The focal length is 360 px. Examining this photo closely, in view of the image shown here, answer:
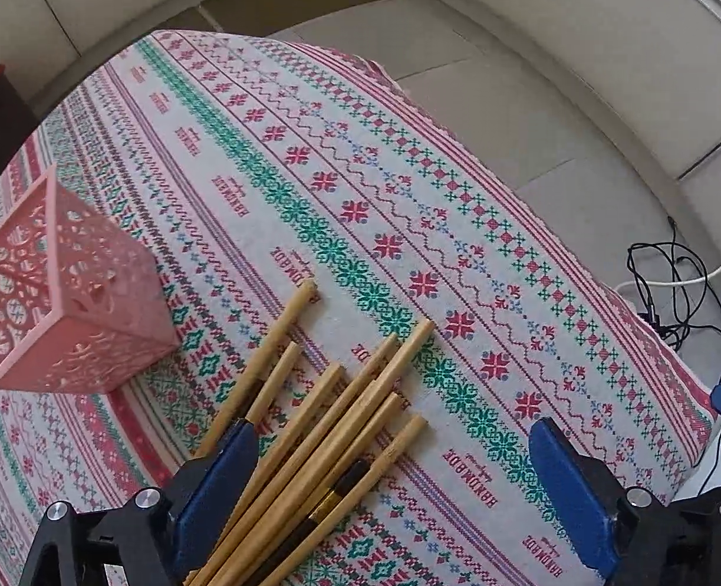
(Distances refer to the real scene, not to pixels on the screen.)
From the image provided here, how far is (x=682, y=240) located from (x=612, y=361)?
547 millimetres

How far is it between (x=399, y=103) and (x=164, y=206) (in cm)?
17.6

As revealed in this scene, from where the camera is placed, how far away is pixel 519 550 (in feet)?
0.488

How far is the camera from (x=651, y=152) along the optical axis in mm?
432

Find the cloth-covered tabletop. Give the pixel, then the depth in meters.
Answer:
(456, 224), 0.202 meters

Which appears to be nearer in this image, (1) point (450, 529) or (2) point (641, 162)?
(1) point (450, 529)

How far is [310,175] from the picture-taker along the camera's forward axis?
0.706 ft

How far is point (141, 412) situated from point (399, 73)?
0.653 metres

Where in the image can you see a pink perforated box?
(66,301)

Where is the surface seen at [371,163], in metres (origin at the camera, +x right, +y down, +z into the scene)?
(0.005, -0.081, 0.217)

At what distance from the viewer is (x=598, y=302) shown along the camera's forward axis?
7.34 inches

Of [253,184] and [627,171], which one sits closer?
[253,184]

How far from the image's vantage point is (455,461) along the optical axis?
0.167m

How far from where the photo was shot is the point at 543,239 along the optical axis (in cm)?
19.9

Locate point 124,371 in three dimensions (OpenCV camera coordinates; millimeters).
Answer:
(-134, 40, 170)

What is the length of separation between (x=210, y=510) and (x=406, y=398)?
0.122 m

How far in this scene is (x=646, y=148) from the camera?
43.7 centimetres

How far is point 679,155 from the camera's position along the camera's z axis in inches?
14.87

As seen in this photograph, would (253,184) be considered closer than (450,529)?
No
